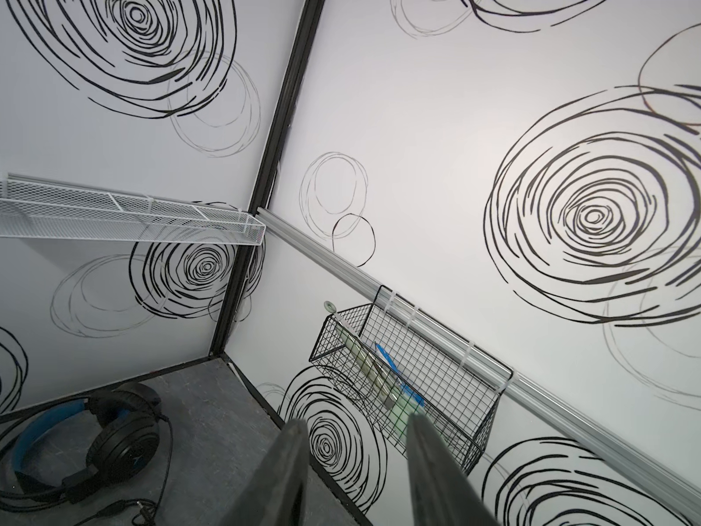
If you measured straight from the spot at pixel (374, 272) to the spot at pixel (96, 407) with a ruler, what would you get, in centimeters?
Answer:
58.1
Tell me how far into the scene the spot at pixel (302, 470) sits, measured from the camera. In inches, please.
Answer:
3.3
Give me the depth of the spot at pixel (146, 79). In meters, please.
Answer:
0.524
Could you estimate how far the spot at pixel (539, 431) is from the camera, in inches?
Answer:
18.4
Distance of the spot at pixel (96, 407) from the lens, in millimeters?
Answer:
558
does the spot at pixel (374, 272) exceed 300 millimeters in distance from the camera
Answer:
Yes
